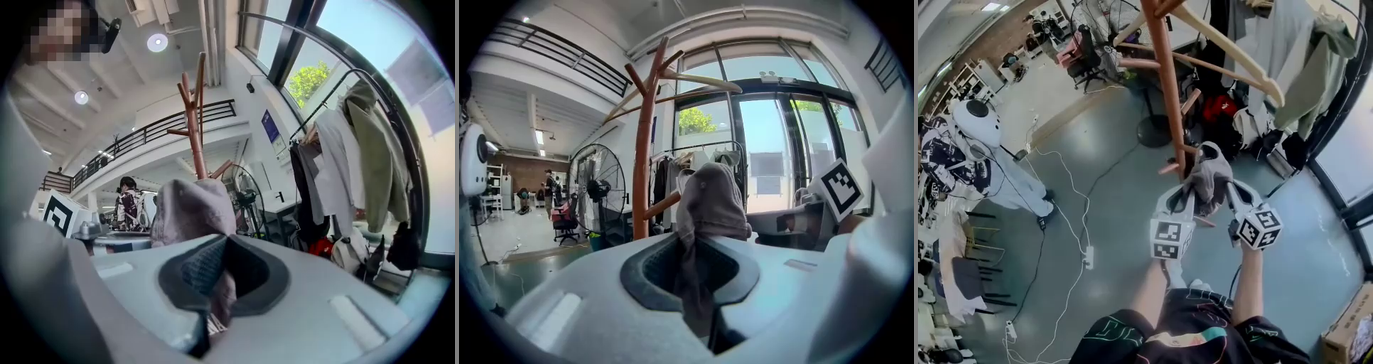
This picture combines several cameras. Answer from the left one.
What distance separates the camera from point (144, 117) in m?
2.635

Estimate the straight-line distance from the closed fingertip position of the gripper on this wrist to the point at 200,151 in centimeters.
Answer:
25.0

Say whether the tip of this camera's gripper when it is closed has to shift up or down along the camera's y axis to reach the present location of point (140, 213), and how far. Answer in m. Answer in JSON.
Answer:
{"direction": "down", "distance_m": 0.256}

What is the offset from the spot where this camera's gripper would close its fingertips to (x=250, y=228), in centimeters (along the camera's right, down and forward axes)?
(61.7, 125.8, 283.8)

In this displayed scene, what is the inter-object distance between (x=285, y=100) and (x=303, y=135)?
0.613 meters

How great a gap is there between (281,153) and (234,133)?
3.982ft

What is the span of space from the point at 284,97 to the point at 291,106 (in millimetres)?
201

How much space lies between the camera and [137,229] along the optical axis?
0.851m

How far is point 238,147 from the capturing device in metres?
3.324

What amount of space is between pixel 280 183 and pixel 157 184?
454.4 cm

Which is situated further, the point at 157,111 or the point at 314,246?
the point at 157,111

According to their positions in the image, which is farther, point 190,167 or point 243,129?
point 190,167

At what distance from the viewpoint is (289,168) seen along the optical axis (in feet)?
4.382

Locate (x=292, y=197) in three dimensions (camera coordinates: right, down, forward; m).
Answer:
(0.914, 0.221, 1.403)

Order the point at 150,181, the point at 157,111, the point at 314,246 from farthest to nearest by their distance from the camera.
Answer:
1. the point at 150,181
2. the point at 157,111
3. the point at 314,246

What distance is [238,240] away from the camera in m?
0.099

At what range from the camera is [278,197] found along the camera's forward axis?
1.678 m

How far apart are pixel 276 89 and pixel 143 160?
9.720 ft

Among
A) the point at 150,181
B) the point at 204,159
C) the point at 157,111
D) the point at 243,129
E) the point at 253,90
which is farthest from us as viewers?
the point at 150,181

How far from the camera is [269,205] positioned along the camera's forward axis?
163.3 cm

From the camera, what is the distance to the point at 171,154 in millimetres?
2125

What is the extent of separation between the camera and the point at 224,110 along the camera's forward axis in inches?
100.30

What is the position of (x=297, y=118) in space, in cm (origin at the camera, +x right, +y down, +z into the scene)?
(89.3, -84.5, 115.0)

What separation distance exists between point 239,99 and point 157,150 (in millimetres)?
2231

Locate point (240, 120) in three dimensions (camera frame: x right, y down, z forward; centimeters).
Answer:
(26.2, -135.9, 218.0)

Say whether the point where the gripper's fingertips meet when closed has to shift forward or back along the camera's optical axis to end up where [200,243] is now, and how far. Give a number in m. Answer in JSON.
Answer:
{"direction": "back", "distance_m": 0.026}
